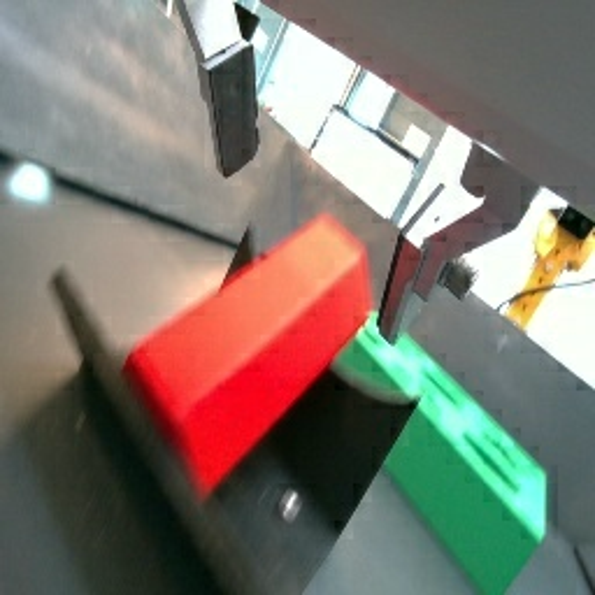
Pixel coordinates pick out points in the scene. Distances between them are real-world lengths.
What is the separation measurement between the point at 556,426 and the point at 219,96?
1.841 feet

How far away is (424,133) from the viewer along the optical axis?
2.566 metres

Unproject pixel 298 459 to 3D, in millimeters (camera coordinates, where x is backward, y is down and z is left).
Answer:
(-190, 64, -4)

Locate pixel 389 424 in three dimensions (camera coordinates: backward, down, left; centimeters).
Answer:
(-17.2, 4.5, -4.7)

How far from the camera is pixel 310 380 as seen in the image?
15.2 cm

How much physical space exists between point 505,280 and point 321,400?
1932 mm

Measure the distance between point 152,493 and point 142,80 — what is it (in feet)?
1.152

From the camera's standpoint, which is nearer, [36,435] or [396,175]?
[36,435]

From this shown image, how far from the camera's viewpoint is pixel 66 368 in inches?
6.31

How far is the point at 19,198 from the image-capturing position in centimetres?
23.9

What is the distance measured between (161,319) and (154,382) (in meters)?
0.135

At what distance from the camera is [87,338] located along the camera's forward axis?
0.431 feet

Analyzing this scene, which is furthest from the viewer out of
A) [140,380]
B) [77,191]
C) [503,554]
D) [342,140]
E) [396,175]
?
[342,140]

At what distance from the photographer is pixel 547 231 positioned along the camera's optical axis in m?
0.551

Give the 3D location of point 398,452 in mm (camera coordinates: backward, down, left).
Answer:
(-283, 91, -84)

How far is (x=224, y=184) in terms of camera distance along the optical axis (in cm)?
49.2

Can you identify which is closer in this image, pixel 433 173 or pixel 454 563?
pixel 454 563

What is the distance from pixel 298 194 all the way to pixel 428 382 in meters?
0.414

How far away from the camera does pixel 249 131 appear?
15.6 centimetres

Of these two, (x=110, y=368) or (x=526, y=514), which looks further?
(x=526, y=514)

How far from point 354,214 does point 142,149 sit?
39.0cm

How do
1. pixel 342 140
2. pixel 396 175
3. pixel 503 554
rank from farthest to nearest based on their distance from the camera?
pixel 342 140
pixel 396 175
pixel 503 554

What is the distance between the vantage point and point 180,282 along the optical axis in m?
0.304
